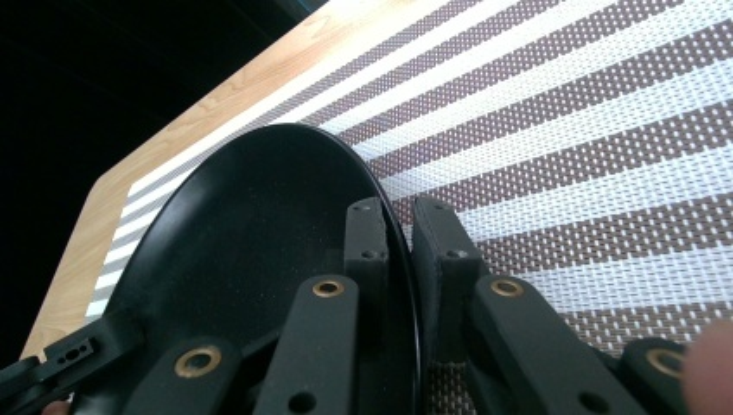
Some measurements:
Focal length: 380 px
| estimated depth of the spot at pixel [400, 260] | 9 cm |
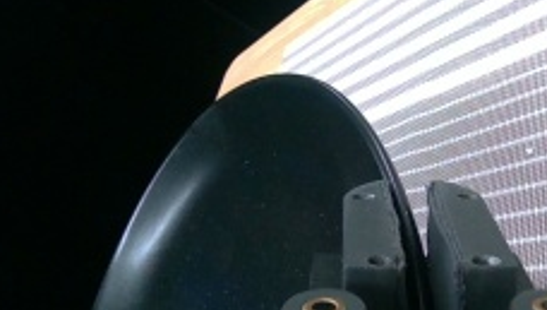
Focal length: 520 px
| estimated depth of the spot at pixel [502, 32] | 28 cm |
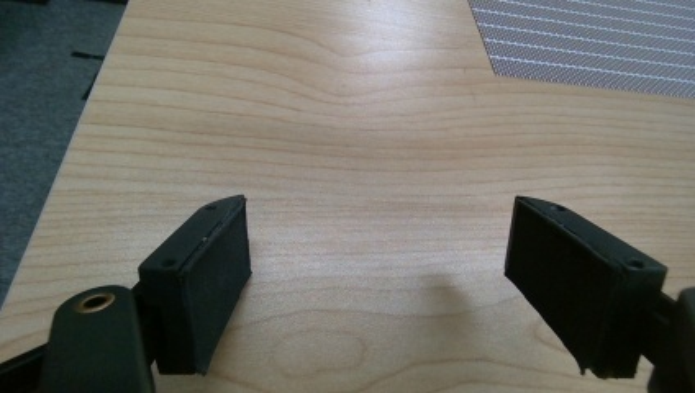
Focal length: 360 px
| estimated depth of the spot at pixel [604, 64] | 19 cm |
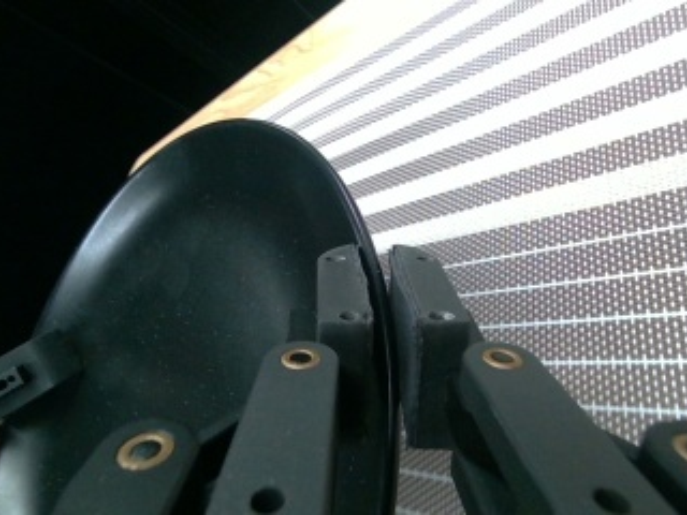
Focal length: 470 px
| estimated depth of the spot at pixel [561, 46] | 18 cm |
